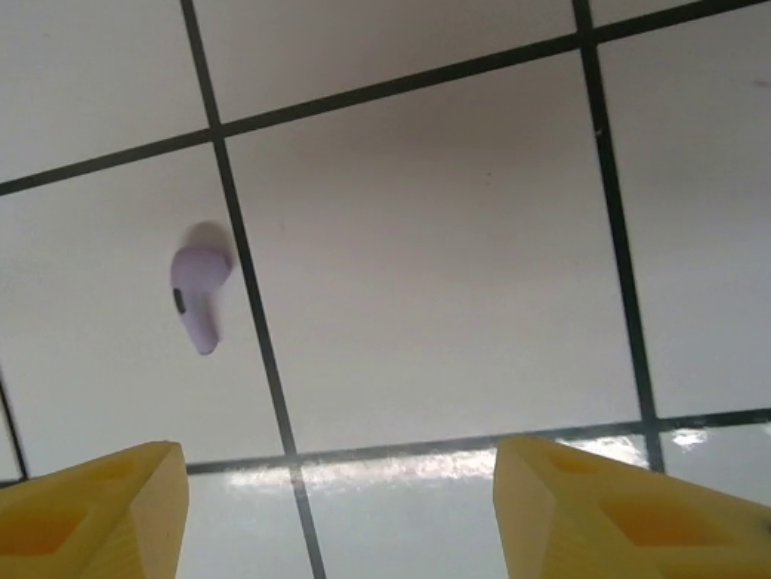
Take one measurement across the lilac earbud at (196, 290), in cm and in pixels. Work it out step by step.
Real span ≈ 2.6 cm
Edges: (189, 333), (204, 248)
Apparent span = √((204 − 189)² + (333 − 248)²) = 86 px
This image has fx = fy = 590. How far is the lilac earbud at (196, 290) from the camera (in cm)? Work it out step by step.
Depth = focal length × real span ÷ apparent span = 590 × 2.6 ÷ 86 = 17.8 cm
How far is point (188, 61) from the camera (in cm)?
16.6
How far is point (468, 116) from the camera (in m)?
0.15
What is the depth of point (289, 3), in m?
0.16
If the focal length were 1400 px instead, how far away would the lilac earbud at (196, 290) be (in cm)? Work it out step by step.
Depth = focal length × real span ÷ apparent span = 1400 × 2.6 ÷ 86 = 42.3 cm
